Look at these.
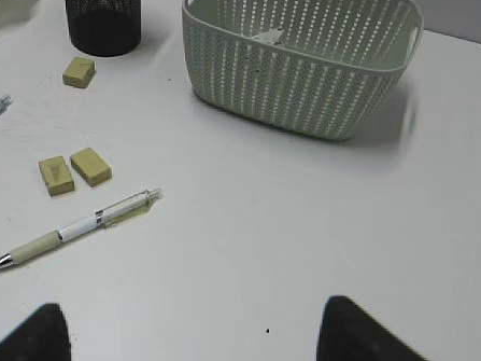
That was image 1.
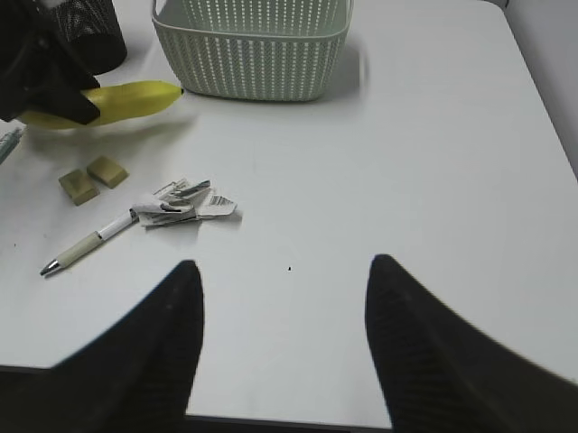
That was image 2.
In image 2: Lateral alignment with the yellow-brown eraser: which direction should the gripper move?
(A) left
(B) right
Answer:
(A)
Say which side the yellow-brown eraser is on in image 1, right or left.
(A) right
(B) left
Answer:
(B)
